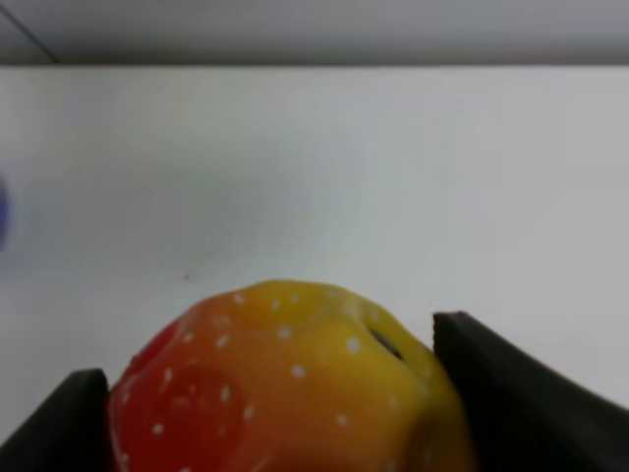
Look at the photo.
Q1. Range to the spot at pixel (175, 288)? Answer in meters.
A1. about 0.274m

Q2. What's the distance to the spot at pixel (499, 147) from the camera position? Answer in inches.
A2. about 10.9in

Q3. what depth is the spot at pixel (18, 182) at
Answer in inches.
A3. about 11.1in

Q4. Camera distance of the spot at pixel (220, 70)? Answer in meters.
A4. about 0.286m

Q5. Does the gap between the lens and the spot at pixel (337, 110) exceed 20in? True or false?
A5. false

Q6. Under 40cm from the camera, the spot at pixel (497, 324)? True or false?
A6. true

